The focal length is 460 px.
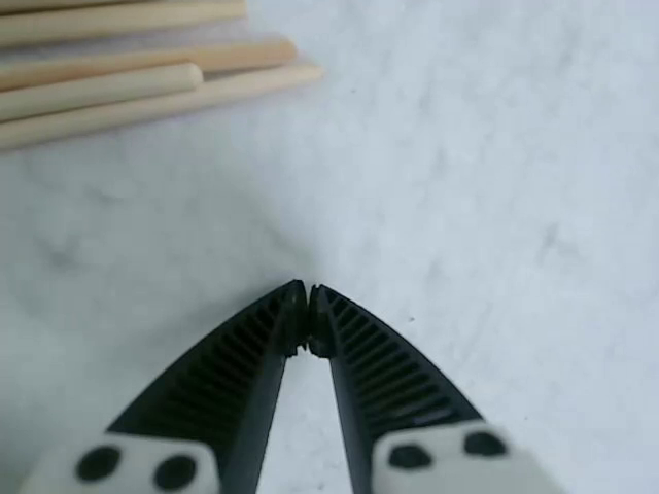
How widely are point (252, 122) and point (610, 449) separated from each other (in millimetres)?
200

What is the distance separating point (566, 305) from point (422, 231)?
0.070 meters

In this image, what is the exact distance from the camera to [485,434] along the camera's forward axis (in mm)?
82

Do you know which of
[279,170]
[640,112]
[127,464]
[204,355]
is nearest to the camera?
[127,464]

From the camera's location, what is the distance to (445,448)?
0.261 ft

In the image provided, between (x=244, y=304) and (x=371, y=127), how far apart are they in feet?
0.222

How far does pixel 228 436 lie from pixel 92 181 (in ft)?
0.265

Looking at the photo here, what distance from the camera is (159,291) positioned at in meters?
0.134

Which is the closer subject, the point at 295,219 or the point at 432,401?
the point at 432,401

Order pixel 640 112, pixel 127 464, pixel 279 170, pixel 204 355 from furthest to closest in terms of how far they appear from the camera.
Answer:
pixel 640 112
pixel 279 170
pixel 204 355
pixel 127 464

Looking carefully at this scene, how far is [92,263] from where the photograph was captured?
128 mm

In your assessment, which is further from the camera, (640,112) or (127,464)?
(640,112)

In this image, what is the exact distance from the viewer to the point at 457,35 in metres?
0.150

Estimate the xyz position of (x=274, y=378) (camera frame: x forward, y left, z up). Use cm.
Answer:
(11.1, 1.6, -3.1)

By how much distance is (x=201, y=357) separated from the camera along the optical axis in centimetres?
10.3

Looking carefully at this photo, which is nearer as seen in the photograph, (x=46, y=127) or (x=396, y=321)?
(x=46, y=127)

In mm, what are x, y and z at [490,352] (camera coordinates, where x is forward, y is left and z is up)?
(173, -56, -39)

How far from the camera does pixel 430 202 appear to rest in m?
0.157

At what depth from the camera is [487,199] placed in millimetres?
163

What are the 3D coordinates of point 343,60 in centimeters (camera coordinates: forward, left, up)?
(14.0, -0.1, 5.6)

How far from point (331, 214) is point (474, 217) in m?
0.052

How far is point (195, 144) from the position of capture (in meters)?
0.131

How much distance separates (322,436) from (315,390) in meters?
0.017
